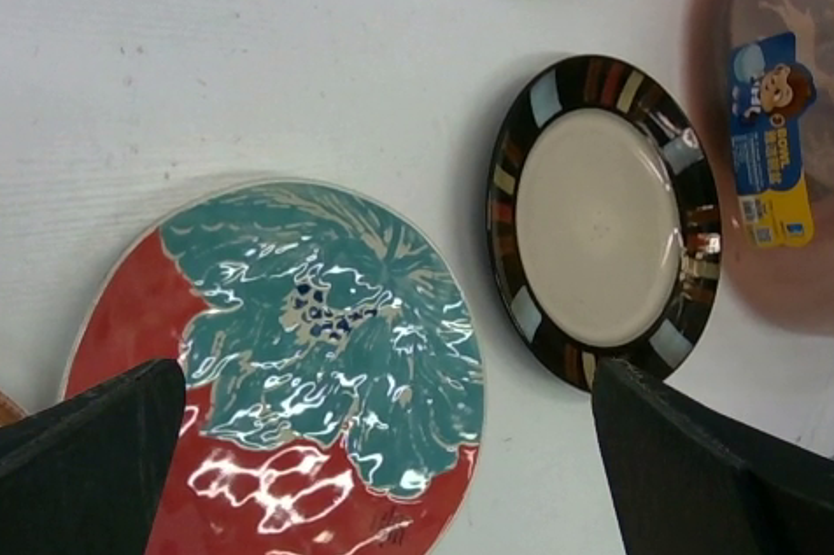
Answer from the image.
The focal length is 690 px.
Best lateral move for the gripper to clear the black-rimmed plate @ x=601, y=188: left.
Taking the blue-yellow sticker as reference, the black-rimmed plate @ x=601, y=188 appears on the left side in the photo.
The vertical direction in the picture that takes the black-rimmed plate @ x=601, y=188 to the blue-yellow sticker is up.
